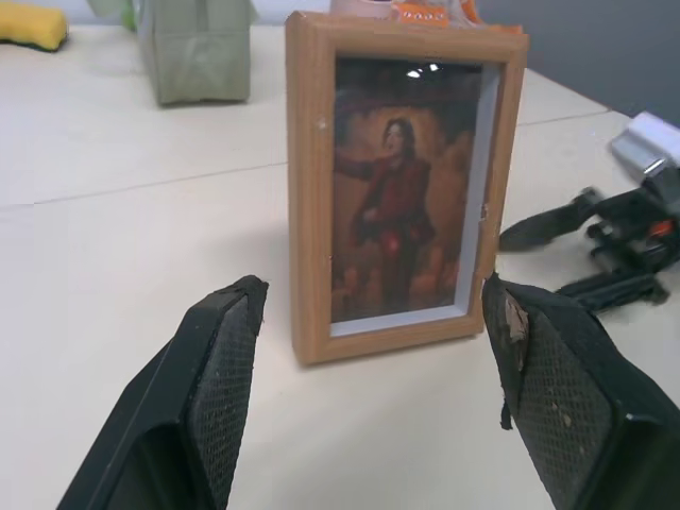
Checking the surface at (356, 31) against the surface at (213, 443), the farther from the camera turns out to be the surface at (356, 31).
For the surface at (400, 77) versus the surface at (553, 411), the deeper object is the surface at (400, 77).
The surface at (335, 175) sits 199 mm from the camera.
The distance from the camera to the surface at (567, 316) is 74 mm.
The surface at (631, 368) sits 63 mm from the camera.
